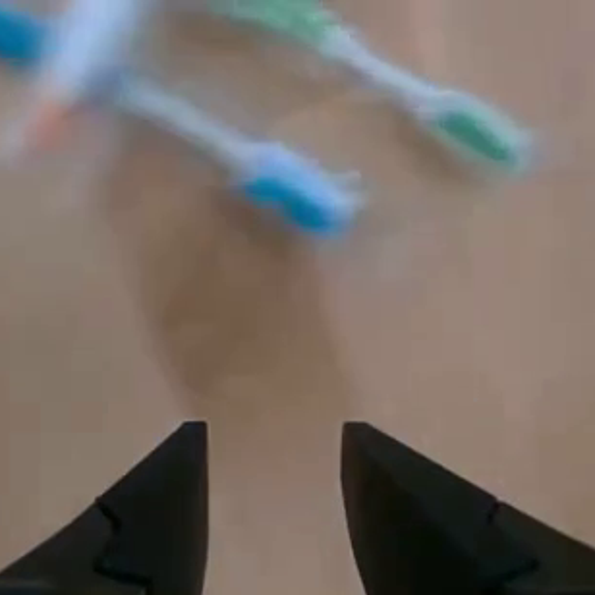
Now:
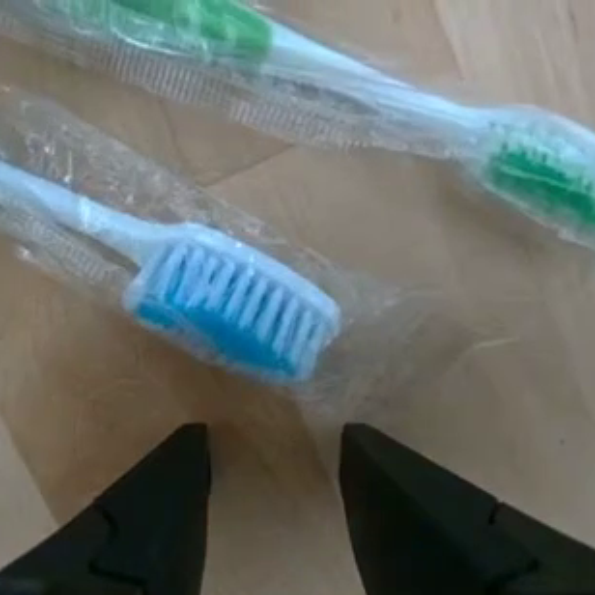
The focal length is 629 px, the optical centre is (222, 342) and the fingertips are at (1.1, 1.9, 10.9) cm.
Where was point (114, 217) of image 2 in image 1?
[225, 131]
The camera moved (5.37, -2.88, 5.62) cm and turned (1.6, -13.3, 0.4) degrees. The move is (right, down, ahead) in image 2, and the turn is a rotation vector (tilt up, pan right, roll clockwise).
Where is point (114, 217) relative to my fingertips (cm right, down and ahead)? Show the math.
In image 1: (225, 131)
Lens distortion: small
Without the rotation = (225, 131) rotated by (-1.6, 13.3, -0.4) degrees = (372, 144)
Parallax in x = 372 - 114 = 258 px
Pixels from centre = 372 - 222 = 150 px
Depth = (focal length * move right - pixels from centre * move ahead) / parallax = (629 * 5.37 - 150 * 5.62) / 258 = (3377.73 - 843) / 258 = 2534.73 / 258 = 9.8 cm
Right of the camera = (x - centre x) * depth / focal length = (114 - 222) * 9.8 / 629 = -1.7 cm
Down from the camera = (y - centre y) * depth / focal length = (217 - 342) * 9.8 / 629 = -1.9 cm
From the fingertips = (right, down, depth) - fingertips = (-1.7, -1.9, 9.8) - (1.1, 1.9, 10.9) = (-2.8, -3.8, -1.1) cm
Is that point where the fingertips would close? no
